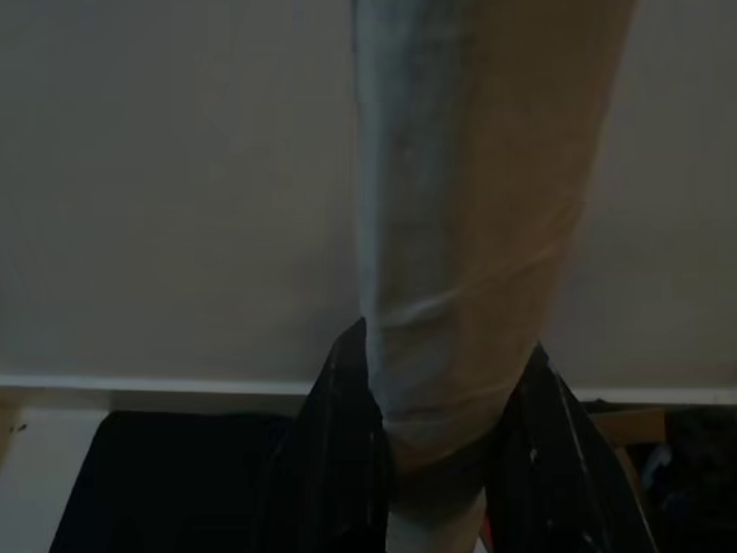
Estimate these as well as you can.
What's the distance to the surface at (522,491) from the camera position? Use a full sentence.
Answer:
The estimated depth of the surface at (522,491) from the camera is 68 millimetres.
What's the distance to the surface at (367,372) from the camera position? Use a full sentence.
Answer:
The estimated depth of the surface at (367,372) from the camera is 76 millimetres.
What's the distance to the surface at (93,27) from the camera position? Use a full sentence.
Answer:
The estimated depth of the surface at (93,27) from the camera is 345 millimetres.
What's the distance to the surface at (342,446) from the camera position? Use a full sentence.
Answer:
The estimated depth of the surface at (342,446) from the camera is 67 millimetres.
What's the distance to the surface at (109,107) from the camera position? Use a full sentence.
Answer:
The estimated depth of the surface at (109,107) from the camera is 388 millimetres.
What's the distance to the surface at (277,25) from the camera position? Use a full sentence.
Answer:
The estimated depth of the surface at (277,25) from the camera is 328 millimetres.
